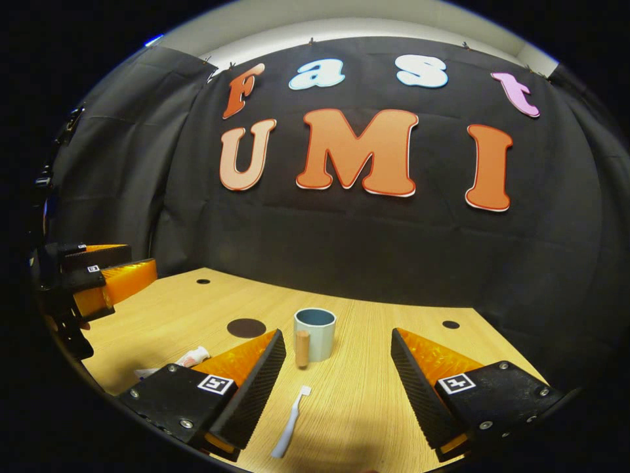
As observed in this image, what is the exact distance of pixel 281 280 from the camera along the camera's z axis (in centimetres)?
73.9

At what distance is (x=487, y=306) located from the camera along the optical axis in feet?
1.594

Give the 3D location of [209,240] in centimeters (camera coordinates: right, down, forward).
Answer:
(-45.5, 1.8, 82.1)

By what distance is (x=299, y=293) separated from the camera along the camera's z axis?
676mm

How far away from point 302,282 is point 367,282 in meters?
0.226

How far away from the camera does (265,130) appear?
649mm

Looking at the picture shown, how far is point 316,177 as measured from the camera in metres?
0.616

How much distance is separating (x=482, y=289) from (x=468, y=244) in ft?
0.606

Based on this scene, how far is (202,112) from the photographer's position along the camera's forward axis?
71.1cm

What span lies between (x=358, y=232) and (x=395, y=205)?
0.466 feet

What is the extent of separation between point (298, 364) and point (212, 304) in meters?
0.344

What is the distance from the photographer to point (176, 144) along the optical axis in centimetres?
69.8

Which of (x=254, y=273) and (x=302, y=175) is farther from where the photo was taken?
(x=254, y=273)

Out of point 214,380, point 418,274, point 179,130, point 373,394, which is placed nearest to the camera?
point 214,380

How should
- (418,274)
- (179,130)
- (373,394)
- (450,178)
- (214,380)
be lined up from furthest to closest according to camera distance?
(179,130) → (418,274) → (450,178) → (373,394) → (214,380)

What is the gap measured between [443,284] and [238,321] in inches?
23.51

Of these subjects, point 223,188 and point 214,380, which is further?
point 223,188

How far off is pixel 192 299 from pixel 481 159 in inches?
38.22

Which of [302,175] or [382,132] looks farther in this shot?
[302,175]

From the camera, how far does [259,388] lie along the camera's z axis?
8.2 cm

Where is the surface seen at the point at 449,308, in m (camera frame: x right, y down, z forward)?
(0.436, 0.268, 0.544)

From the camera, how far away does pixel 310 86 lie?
57.3 centimetres

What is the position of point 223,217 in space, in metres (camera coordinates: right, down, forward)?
(-0.367, -0.088, 0.778)
